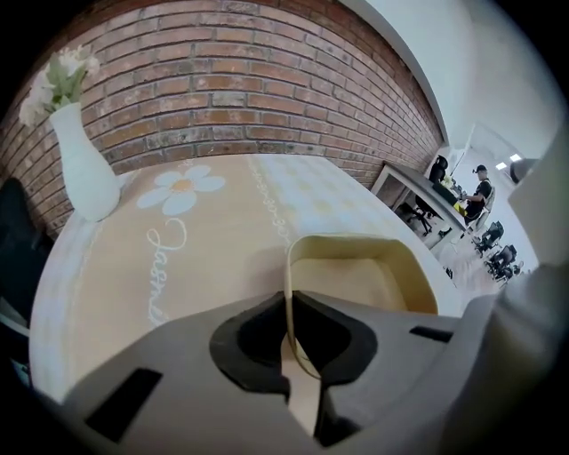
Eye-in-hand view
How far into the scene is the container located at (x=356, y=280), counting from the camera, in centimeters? 14.7
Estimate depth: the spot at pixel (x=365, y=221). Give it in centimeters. 23.8
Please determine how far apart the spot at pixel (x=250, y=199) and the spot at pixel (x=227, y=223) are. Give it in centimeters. 6.4
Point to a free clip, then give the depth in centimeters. not in the image
